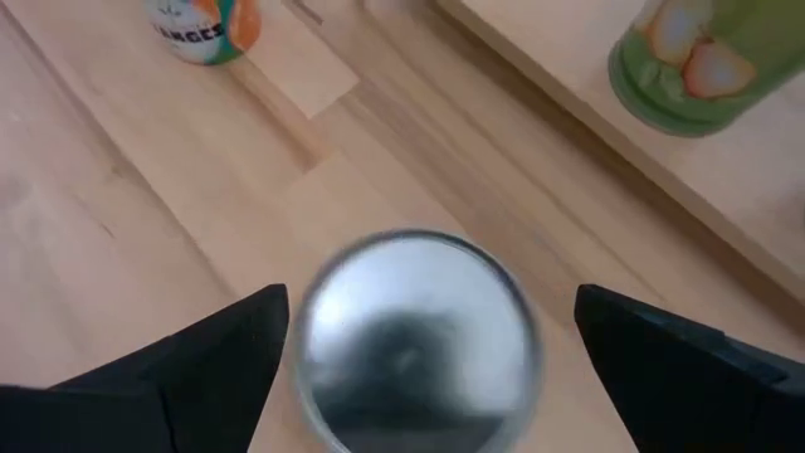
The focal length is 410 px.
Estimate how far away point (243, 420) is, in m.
0.083
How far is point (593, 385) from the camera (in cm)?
20.0
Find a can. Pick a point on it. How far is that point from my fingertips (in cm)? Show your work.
Where the fingertips would meet: at (440, 300), depth: about 10.9 cm
Can: at (208, 29), depth: about 23.2 cm
Forward = object depth - fingertip depth = 23.2 - 10.9 = 12.3 cm
Right of the fingertips: about -12.0 cm
Down from the fingertips: about -13.3 cm
Straight-line distance = sqrt(forward^2 + right^2 + down^2) = sqrt(12.3^2 + (-12.0)^2 + (-13.3)^2) = 21.7 cm
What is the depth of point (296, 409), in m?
0.196
